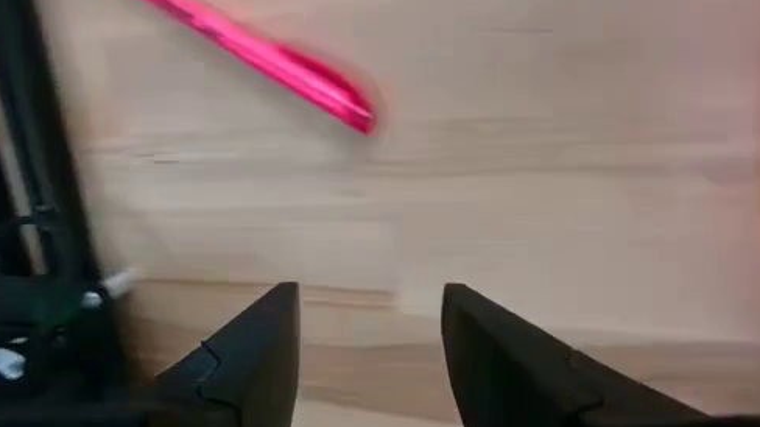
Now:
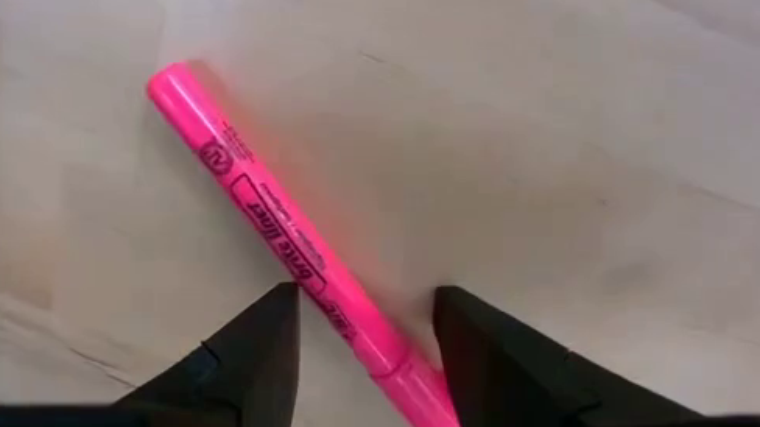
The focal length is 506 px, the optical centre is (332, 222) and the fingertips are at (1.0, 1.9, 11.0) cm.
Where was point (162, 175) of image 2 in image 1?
[132, 20]
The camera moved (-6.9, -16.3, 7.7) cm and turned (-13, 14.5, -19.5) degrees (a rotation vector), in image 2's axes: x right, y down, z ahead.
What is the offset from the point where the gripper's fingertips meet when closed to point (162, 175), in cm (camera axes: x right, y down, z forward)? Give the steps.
In image 1: (132, 20)
Lens distortion: small
Without the rotation = (132, 20) rotated by (13, -14.5, 19.5) degrees = (50, -273)
Shift in y = -273 - 175 = -448 px
Pixels from centre = -273 - 222 = -495 px
Depth = (focal length * move down - pixels from centre * move ahead) / shift = (506 * (-16.3) - (-495) * 7.7) / (-448) = (-8247.8 - (-3811.5)) / (-448) = -4436.3 / (-448) = 9.9 cm
Right of the camera = (x - centre x) * depth / focal length = (162 - 332) * 9.9 / 506 = -3.3 cm
Down from the camera = (y - centre y) * depth / focal length = (175 - 222) * 9.9 / 506 = -0.9 cm
From the fingertips = (right, down, depth) - fingertips = (-3.3, -0.9, 9.9) - (1.0, 1.9, 11.0) = (-4.3, -2.8, -1.1) cm
Is that point where the fingertips would close? no
